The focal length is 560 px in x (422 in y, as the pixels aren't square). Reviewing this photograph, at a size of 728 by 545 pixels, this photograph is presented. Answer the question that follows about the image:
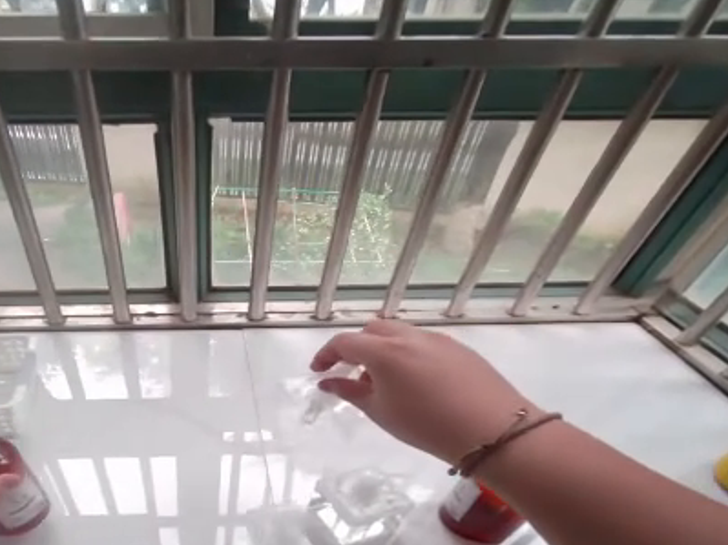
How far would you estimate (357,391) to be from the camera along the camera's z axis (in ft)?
1.317

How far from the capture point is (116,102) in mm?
677

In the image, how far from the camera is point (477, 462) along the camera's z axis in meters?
0.311

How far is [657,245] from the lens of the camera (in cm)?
99.7

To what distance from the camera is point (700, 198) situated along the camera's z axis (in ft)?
3.129
